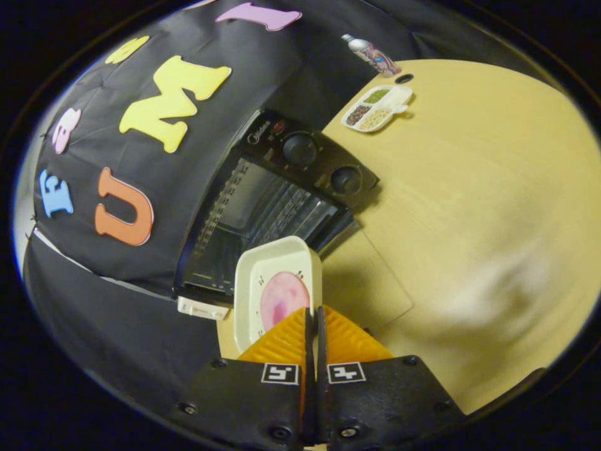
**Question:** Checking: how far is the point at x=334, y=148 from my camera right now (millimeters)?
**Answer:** 215 mm

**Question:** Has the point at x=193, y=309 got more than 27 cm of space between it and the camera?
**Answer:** Yes

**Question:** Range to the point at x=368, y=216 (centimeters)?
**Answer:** 27.3 cm

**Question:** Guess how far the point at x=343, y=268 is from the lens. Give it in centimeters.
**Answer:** 27.2 cm

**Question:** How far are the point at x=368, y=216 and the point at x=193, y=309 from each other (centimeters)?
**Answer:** 59.1 cm

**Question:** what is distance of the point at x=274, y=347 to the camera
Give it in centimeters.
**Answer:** 9.0 cm

